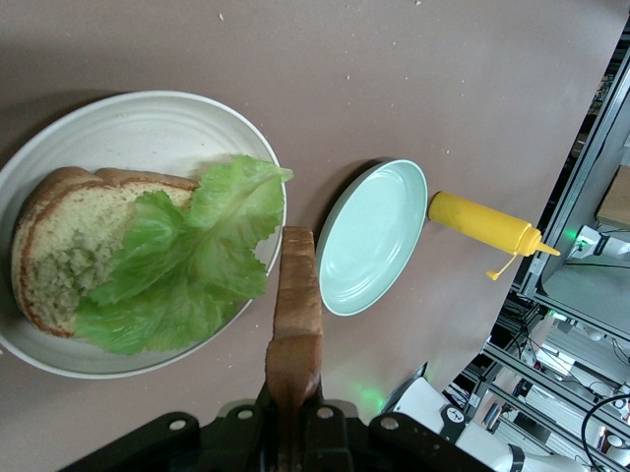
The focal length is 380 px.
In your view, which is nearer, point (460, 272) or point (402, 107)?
point (402, 107)

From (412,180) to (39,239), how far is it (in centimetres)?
38.3

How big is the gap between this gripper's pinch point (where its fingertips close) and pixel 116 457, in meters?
0.080

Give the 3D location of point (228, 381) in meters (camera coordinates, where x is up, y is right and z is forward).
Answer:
(-0.148, -0.094, 0.399)

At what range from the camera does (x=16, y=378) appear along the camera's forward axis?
24.3cm

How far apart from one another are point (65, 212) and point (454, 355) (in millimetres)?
1162

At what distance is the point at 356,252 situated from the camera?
472 mm

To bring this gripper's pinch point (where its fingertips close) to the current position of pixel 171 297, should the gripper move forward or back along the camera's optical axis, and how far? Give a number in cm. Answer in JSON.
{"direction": "forward", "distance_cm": 10.2}

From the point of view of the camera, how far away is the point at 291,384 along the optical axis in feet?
0.427

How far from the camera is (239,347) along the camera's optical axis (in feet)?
1.281

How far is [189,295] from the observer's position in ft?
0.902

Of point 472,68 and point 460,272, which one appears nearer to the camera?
point 472,68

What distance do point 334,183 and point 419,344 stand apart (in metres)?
0.581

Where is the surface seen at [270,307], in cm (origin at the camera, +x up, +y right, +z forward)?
(-7.0, -5.0, 40.1)

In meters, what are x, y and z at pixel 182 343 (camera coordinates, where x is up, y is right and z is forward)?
(-0.079, -0.104, 0.291)

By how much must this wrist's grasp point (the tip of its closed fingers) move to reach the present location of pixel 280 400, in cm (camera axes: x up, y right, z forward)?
(0.8, -0.3, -3.5)

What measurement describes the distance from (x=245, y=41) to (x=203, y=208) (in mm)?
119

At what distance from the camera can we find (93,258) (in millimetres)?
222

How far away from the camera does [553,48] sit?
69.6 centimetres

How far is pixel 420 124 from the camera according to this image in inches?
18.47

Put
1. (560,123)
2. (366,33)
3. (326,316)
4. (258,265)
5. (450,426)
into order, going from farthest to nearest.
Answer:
(560,123) > (450,426) > (326,316) > (366,33) > (258,265)

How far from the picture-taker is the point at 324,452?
0.091 metres

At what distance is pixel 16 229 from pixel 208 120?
0.126 meters

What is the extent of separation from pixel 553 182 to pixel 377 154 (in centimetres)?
103.0

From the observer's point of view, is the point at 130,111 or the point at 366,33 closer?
the point at 130,111

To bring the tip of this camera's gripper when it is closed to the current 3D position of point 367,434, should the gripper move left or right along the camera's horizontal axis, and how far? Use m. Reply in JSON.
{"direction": "right", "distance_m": 0.025}

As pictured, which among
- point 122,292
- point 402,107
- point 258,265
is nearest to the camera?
point 122,292
